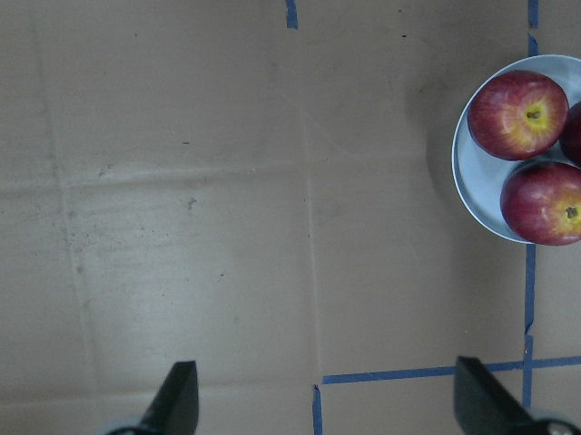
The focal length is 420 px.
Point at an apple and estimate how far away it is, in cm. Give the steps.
Location: (517, 113)
Edge pixels: (474, 98), (561, 131)
Size in pixels = √((561 - 474)² + (131 - 98)²) = 93 px
True size ≈ 7.8 cm
Distance from the camera = focal length · true size / size in pixels = 420 · 7.8 / 93 = 35.2 cm
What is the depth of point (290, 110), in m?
0.423
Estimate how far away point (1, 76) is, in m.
0.414
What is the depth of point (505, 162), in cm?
42.7
